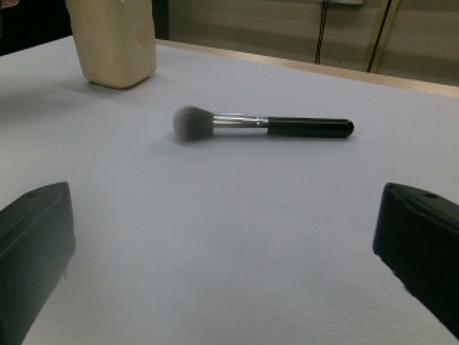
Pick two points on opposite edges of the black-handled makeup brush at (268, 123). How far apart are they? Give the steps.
True size: about 16.1 cm
Opposite edges: (174, 123), (352, 123)
Size in pixels = 352 - 174 = 178 px
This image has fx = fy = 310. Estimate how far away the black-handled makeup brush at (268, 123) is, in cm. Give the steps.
Distance = focal length * true size / size in pixels = 310 * 16.1 / 178 = 28.0 cm
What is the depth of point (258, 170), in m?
0.25
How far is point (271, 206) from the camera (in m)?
0.22
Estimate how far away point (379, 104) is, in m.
0.34
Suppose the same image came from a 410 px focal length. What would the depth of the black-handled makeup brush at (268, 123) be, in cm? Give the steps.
Distance = focal length * true size / size in pixels = 410 * 16.1 / 178 = 37.1 cm
